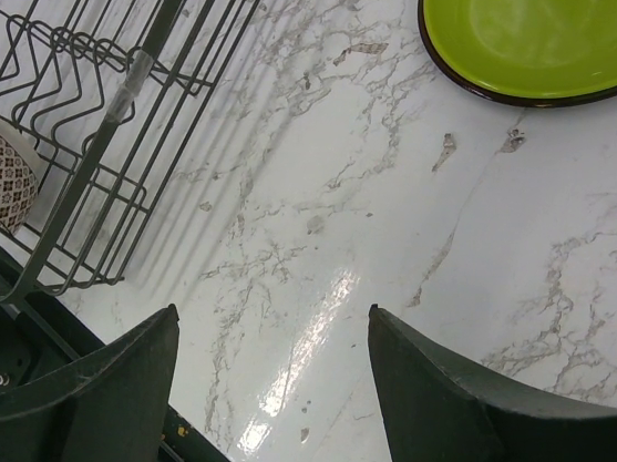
I need to know whether the rack @ (131, 85) is less than 0.3 meters from the hand's fingertips.

yep

